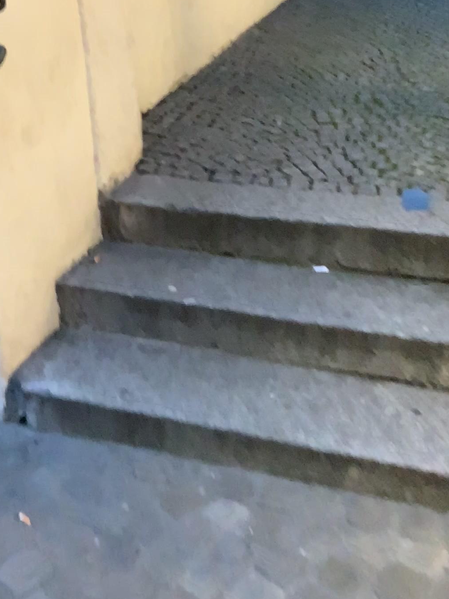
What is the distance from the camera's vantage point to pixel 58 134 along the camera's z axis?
1.97 meters

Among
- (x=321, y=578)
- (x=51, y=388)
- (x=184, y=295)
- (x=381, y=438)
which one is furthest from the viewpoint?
(x=184, y=295)

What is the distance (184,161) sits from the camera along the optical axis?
8.08 feet

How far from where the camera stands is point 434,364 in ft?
5.86

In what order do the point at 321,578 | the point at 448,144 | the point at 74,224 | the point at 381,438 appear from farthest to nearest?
1. the point at 448,144
2. the point at 74,224
3. the point at 381,438
4. the point at 321,578

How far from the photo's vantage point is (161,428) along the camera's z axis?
1.78 metres

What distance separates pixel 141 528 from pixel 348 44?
3.26 meters

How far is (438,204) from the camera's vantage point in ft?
7.01

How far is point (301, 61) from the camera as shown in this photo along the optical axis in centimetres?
366

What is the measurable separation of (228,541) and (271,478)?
0.21 metres

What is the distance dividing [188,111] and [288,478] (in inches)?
67.1

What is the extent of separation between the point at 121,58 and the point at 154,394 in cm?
110

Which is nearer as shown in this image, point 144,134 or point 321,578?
point 321,578

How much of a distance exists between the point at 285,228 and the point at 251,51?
82.0 inches

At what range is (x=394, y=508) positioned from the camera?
161 centimetres

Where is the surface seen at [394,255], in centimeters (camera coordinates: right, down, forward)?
(48, -13, 205)

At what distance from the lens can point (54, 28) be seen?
1872mm

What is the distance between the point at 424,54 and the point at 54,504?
3.21 m

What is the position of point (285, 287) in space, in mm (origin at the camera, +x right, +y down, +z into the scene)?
(167, -32, 1991)

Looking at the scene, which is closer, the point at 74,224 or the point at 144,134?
the point at 74,224

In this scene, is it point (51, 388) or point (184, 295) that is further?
point (184, 295)

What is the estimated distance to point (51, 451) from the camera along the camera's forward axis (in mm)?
1781

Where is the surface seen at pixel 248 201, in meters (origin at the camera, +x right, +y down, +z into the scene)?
(0.07, -0.30, 2.15)
